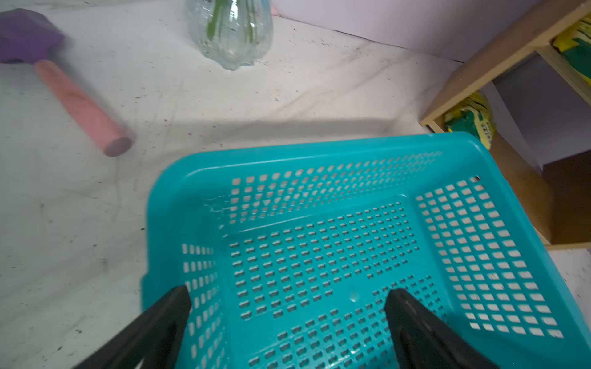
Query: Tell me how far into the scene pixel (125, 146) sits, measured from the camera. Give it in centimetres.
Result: roughly 21.6 centimetres
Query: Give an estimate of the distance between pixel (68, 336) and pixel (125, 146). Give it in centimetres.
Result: roughly 15.8 centimetres
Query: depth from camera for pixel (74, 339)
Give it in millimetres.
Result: roughly 163 millimetres
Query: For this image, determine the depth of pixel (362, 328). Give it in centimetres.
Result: roughly 22.7 centimetres
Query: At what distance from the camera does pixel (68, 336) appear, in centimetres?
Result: roughly 16.2 centimetres
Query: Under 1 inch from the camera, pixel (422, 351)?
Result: nope
